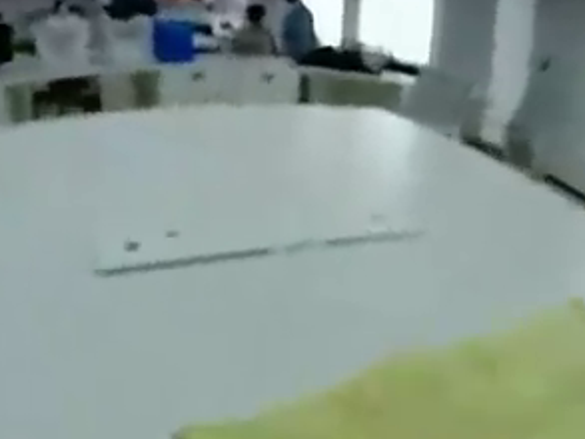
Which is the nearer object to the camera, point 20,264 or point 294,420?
point 294,420

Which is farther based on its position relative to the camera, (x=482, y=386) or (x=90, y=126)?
(x=90, y=126)

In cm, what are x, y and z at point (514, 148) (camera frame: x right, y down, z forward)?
(189.5, -65.3, 321.5)

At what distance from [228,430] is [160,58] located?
2.262 metres

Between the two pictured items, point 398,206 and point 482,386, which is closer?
point 482,386

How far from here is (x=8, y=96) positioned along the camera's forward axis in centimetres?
165.7

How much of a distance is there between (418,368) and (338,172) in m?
0.343

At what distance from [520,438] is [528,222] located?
387mm

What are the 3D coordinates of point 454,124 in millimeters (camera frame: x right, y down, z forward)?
(1032, -612, 2498)

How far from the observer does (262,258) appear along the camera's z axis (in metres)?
0.314

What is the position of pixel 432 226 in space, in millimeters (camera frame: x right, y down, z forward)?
(144, 3, 419)

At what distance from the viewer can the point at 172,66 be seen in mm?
1976

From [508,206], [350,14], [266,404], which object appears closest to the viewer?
[266,404]

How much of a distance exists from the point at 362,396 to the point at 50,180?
15.78 inches

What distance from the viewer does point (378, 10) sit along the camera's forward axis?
524.8 cm

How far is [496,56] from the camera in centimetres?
374.3

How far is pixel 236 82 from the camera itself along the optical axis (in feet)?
7.143

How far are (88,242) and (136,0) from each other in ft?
19.170

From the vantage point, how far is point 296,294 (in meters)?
0.276

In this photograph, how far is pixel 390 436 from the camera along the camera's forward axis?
17.5 cm

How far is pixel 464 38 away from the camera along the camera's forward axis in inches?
162.02

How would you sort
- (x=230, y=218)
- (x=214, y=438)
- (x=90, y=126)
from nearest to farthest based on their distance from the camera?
(x=214, y=438) → (x=230, y=218) → (x=90, y=126)

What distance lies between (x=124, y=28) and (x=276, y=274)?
2112mm
